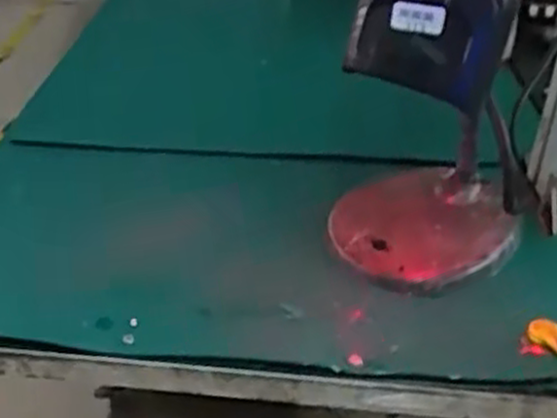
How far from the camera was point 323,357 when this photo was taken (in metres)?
0.424

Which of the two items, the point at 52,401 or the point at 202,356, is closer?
the point at 202,356

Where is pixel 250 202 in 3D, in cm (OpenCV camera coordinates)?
(-2.1, -0.5, 55.8)

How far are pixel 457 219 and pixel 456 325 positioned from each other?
0.085 metres

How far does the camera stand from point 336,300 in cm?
46.7

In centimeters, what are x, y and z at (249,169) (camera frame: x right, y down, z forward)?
(-2.3, -3.1, 58.7)

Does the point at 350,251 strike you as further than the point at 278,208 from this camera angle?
No

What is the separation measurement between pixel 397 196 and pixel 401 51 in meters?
0.168

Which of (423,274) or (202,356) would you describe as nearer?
(202,356)

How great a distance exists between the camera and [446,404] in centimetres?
42.8

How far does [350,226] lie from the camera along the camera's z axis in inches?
20.19

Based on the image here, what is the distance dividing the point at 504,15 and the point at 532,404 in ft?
0.662

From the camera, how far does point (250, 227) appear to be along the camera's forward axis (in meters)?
0.538

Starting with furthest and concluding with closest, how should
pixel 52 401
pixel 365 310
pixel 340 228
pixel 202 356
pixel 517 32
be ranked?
1. pixel 52 401
2. pixel 517 32
3. pixel 340 228
4. pixel 365 310
5. pixel 202 356

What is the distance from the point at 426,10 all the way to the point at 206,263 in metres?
0.226

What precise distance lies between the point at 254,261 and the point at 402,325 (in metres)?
0.106

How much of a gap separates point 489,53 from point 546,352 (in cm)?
16.7

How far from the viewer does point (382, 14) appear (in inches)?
15.11

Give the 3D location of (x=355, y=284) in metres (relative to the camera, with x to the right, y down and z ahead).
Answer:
(0.046, 0.046, 0.479)

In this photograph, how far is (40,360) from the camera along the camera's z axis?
42.4 cm

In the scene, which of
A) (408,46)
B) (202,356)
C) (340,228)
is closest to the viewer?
(408,46)

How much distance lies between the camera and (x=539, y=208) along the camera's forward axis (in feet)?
1.783

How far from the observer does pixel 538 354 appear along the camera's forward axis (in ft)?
1.436
